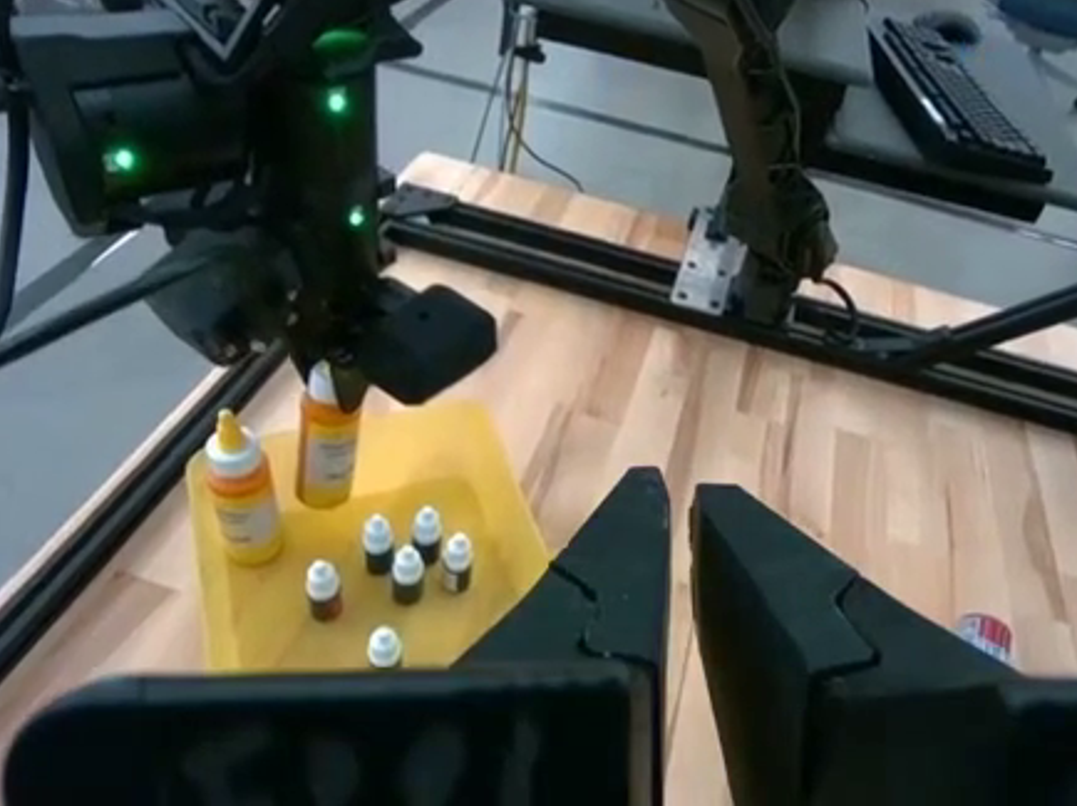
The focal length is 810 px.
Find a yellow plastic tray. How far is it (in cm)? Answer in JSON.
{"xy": [435, 462], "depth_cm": 58.7}
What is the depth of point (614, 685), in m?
0.035
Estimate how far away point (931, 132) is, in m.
0.977
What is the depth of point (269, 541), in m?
0.500
